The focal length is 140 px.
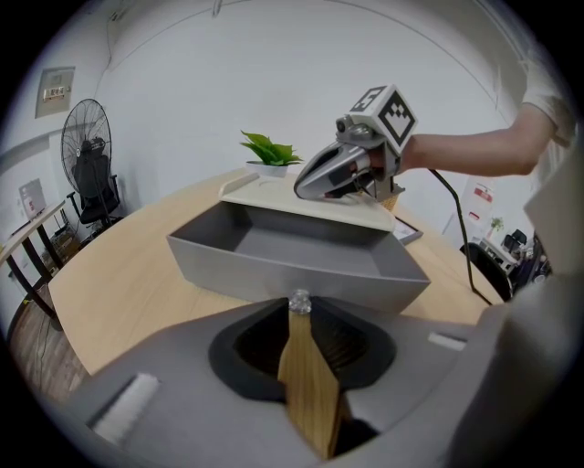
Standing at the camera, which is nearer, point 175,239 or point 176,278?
point 175,239

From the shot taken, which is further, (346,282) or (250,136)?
(250,136)

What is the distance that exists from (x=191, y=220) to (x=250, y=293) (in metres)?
0.098

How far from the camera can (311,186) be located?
0.177m

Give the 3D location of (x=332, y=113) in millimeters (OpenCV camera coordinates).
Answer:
(221, -688, 634)

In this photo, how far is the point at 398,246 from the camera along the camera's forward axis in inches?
5.66

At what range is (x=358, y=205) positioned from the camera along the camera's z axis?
21.0 cm

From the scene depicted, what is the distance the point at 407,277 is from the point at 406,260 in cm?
1.9

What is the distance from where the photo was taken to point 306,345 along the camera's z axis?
0.102m

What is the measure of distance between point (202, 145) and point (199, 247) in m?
1.106

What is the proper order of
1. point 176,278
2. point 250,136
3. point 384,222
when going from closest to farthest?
point 176,278
point 384,222
point 250,136

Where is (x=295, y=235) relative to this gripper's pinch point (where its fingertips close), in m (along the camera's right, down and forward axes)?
(-0.006, -0.049, 0.106)

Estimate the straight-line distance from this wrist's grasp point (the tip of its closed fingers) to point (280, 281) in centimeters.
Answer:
2.4

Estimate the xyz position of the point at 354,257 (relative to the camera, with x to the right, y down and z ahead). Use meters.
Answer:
(0.087, 0.035, 0.187)

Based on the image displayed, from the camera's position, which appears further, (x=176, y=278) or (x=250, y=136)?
(x=250, y=136)

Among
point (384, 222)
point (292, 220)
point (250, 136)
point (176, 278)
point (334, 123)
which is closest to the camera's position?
point (176, 278)

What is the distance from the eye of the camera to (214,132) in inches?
28.98

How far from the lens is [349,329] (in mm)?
56

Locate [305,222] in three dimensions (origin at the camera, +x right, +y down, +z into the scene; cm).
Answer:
(1.6, -1.5, 20.3)

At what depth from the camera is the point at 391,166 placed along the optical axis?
0.469 feet

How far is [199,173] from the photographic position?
0.896 m

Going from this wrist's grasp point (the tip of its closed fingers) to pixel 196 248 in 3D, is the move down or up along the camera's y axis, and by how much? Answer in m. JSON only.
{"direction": "up", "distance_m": 0.040}

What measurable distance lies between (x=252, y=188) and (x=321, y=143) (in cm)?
74.3

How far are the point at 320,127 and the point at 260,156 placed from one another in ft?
2.106

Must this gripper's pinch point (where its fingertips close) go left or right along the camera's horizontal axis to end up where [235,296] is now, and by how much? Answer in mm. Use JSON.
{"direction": "left", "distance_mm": 66}

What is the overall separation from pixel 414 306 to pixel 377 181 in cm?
19.1

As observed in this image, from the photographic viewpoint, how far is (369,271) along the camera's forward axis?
161 millimetres
